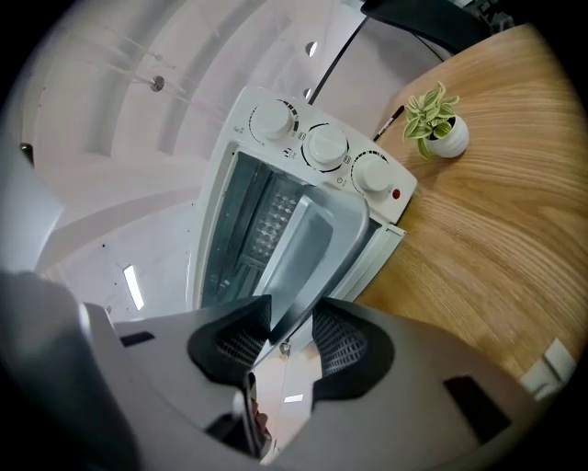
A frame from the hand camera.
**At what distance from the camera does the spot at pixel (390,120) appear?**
Roughly 284 millimeters from the viewpoint.

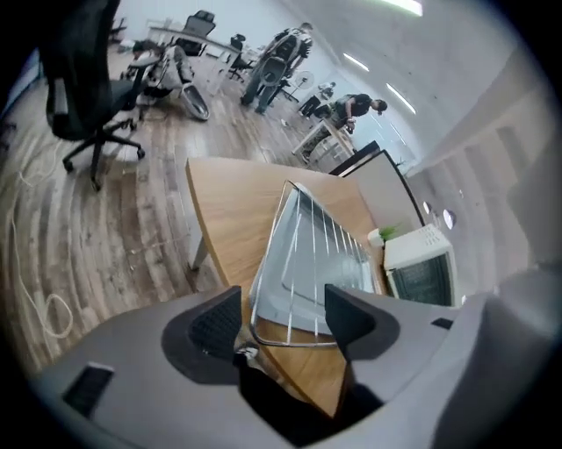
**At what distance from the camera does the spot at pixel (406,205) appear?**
Roughly 543 millimeters from the viewpoint.

